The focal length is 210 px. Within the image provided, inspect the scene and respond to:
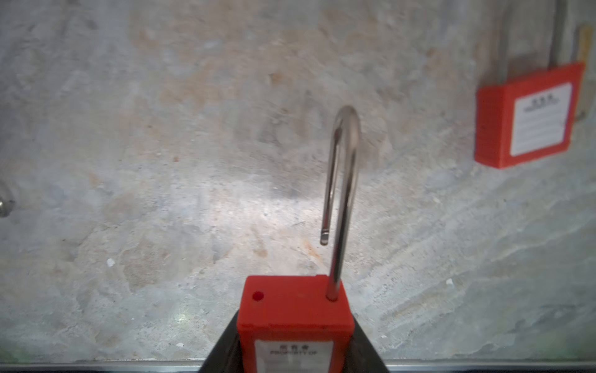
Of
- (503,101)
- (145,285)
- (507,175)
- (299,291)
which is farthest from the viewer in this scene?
(145,285)

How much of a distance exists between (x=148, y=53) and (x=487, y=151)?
0.221m

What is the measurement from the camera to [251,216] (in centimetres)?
16.8

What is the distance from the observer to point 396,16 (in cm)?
11.8

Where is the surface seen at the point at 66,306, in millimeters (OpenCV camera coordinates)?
(-224, 99, 211)

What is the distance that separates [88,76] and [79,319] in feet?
0.740

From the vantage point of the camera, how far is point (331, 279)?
7.4 cm

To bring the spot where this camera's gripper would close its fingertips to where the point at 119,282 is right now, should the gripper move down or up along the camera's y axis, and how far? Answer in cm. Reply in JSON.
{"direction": "down", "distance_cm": 2.1}

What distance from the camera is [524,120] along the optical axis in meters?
0.119

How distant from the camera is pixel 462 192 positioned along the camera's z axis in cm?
15.7

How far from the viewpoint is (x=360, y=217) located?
0.545 feet

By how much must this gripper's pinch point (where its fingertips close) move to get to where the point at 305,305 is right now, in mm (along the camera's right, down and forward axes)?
(8, -17, -22)

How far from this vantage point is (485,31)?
0.120m

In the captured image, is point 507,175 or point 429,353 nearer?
point 507,175

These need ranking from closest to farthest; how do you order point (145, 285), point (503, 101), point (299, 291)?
point (299, 291) < point (503, 101) < point (145, 285)

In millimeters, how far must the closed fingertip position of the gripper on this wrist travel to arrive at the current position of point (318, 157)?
99

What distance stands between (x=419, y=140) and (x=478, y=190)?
2.43 inches

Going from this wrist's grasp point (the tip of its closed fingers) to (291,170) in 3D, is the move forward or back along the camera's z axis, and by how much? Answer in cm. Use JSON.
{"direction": "forward", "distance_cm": 5.9}

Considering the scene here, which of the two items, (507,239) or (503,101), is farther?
(507,239)

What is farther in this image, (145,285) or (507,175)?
(145,285)

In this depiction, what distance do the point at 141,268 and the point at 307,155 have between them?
17.5 centimetres

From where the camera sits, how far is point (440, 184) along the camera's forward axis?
15.4 centimetres

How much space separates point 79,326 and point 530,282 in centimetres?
44.5

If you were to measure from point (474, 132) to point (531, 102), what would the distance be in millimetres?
28

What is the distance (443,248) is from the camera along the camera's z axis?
6.89 inches

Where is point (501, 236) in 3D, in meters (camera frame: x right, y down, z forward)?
(0.174, 0.026, 0.169)

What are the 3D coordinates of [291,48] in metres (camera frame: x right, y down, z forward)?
(0.003, -0.086, 0.125)
